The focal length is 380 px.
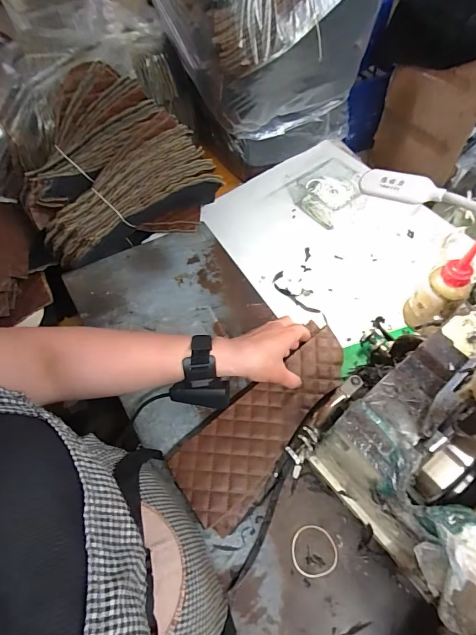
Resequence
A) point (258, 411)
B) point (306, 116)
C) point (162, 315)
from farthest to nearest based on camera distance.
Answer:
1. point (306, 116)
2. point (162, 315)
3. point (258, 411)

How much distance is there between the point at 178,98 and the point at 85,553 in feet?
2.379

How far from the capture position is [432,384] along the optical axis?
38.0 centimetres

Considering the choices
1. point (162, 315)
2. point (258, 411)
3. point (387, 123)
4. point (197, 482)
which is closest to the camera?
point (197, 482)

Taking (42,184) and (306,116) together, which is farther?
(306,116)

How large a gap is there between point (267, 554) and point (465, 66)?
1615mm

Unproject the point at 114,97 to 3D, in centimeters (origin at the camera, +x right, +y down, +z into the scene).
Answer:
(-18.8, -33.4, 57.9)

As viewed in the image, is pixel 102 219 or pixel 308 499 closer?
pixel 308 499

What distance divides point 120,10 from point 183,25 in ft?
0.691

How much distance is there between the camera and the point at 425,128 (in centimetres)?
147.1

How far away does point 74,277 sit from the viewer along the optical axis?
0.616 metres

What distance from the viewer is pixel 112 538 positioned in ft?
0.749

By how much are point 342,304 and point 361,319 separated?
37 mm

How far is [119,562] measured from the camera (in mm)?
221

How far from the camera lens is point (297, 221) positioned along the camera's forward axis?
0.670 metres

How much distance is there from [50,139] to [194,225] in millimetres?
275

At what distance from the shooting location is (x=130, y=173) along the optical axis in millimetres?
597

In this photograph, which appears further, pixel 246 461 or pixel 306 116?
pixel 306 116

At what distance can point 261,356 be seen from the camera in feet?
1.415

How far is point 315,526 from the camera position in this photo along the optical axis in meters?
0.435

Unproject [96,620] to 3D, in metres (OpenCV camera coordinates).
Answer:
(-0.070, 0.150, 0.189)

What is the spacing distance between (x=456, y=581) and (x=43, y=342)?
16.34 inches

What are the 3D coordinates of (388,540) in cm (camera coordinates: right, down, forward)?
(16.1, 23.9, 40.8)
